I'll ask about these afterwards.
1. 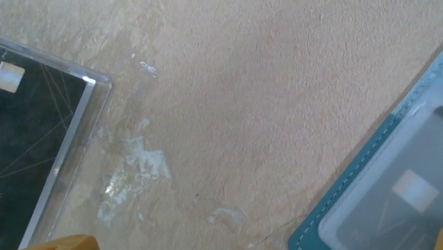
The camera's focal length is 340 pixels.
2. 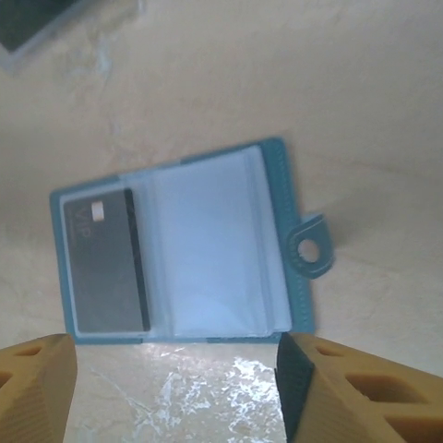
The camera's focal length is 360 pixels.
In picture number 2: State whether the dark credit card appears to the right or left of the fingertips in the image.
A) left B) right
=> A
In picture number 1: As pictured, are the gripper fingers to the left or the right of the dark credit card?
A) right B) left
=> B
